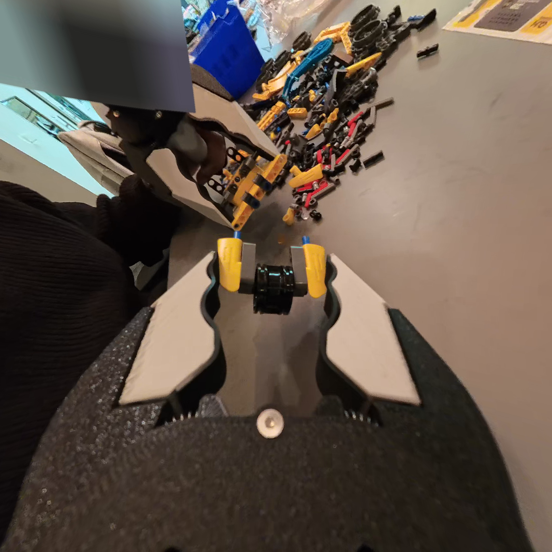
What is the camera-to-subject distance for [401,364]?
6.9 centimetres

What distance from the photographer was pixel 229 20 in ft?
1.847

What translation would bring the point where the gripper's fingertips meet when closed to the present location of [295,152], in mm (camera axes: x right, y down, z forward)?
(22, -124, 107)

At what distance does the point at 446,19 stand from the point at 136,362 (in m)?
0.358

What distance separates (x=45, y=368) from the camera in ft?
0.664

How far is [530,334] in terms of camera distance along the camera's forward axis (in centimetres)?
9.8

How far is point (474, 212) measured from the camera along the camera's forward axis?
13.1 centimetres

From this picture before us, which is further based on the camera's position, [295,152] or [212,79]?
[295,152]

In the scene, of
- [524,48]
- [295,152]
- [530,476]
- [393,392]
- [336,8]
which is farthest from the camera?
[336,8]

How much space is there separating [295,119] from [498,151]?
0.810ft

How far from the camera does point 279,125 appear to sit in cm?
32.1

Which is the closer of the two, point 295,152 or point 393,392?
point 393,392

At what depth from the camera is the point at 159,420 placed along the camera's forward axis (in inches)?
2.22

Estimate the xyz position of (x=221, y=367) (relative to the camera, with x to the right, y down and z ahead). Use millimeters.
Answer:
(-18, 30, 75)

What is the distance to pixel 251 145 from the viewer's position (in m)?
0.191

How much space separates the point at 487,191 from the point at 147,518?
191 millimetres

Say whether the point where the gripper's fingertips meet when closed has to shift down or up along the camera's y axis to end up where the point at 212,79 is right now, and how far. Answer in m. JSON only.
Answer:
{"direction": "up", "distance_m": 0.149}

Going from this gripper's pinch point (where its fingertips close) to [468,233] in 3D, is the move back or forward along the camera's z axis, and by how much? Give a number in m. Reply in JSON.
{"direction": "back", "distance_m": 0.025}

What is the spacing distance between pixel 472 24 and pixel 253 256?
267 millimetres

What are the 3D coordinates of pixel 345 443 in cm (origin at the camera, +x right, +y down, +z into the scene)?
(1.5, 3.5, 4.9)

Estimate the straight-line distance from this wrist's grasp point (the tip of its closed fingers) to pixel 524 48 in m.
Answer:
0.214

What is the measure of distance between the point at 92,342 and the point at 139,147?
0.645 feet

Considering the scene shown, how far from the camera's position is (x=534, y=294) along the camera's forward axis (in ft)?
0.335

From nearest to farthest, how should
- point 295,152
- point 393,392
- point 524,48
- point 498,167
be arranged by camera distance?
point 393,392, point 498,167, point 524,48, point 295,152

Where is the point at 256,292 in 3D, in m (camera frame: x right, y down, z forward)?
(-0.011, 0.009, 0.130)

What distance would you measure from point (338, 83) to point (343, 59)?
5.2 cm

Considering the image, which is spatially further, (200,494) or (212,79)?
(212,79)
